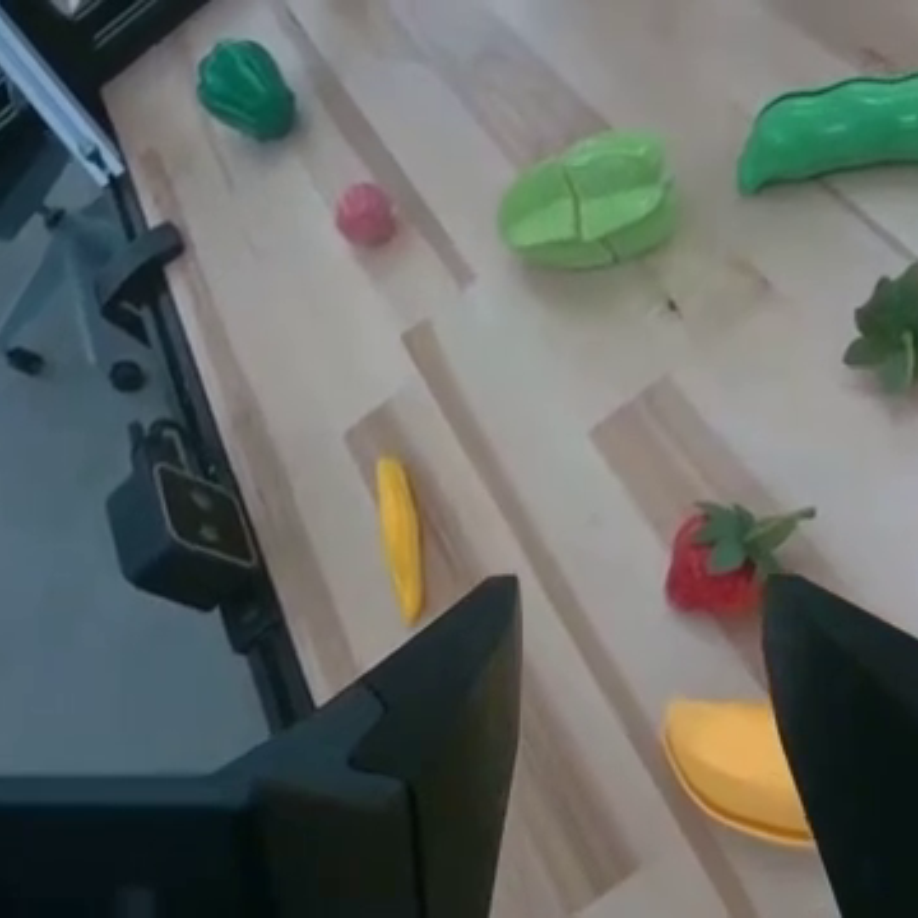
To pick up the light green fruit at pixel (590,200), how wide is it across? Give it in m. I'd estimate 0.046 meters.
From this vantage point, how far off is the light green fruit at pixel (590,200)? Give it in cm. 31.7 centimeters.
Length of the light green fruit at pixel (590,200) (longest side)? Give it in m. It's 0.072 meters long.
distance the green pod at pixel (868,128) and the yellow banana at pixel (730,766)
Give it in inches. Close to 8.9 inches.
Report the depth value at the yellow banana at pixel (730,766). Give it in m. Close to 0.222 meters.
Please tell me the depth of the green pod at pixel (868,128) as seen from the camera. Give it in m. Looks like 0.301 meters.
